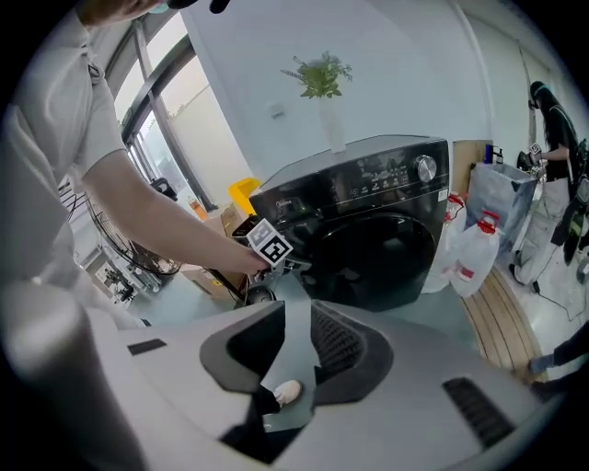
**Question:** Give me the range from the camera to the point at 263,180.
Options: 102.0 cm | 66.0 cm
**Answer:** 102.0 cm

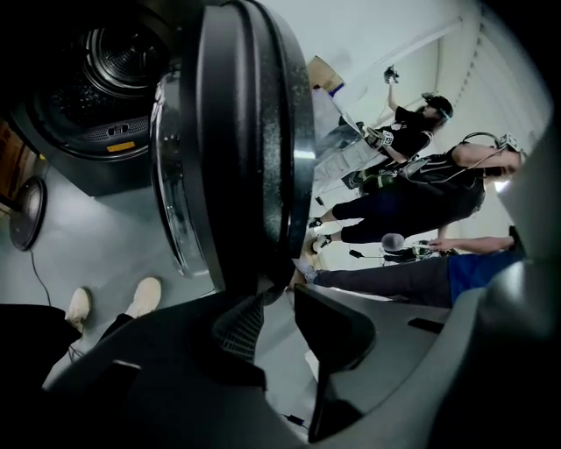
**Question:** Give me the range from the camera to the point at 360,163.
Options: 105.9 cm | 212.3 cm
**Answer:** 105.9 cm

